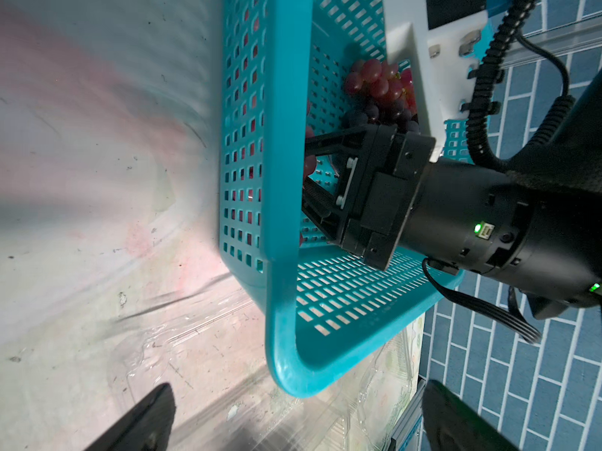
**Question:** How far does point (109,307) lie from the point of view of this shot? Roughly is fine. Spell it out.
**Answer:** Fourteen centimetres

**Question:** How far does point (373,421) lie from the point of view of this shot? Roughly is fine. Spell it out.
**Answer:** Forty-four centimetres

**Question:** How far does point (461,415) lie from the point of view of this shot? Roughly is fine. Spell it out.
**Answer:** Seven centimetres

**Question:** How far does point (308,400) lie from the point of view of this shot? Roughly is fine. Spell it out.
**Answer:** Twenty-nine centimetres

